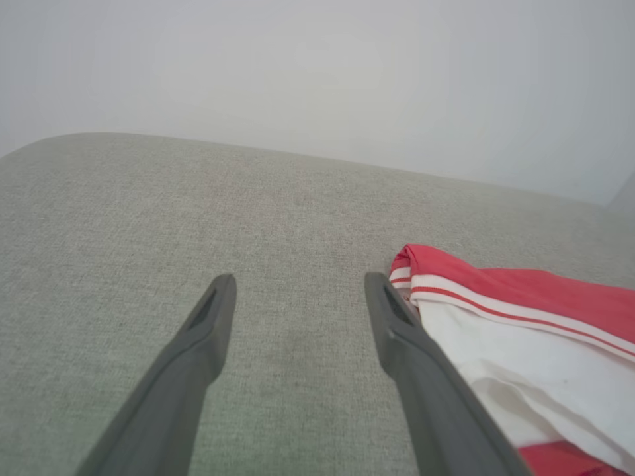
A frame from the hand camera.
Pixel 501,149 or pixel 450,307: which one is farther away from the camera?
Probably pixel 501,149.
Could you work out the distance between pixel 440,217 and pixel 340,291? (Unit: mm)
142 millimetres
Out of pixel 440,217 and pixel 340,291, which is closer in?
The nearer one is pixel 340,291.
